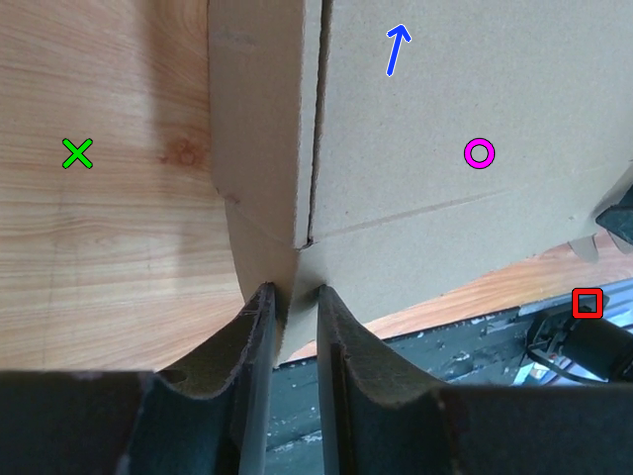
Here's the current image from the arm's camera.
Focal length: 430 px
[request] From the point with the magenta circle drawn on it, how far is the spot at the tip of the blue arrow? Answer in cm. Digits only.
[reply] 6.7
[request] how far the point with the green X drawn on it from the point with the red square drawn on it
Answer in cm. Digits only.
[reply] 58.0
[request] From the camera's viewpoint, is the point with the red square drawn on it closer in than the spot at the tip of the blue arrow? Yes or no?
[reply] no
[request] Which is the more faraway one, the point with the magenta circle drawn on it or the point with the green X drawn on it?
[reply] point with the magenta circle drawn on it
